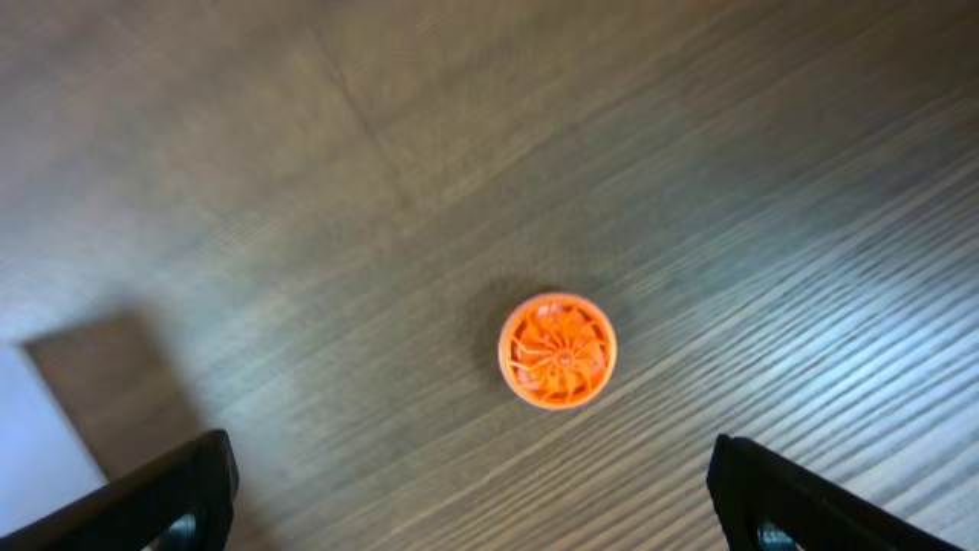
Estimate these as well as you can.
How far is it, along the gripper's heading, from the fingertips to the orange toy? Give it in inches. 4.4 inches in the pointing direction.
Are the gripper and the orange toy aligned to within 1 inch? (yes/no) no
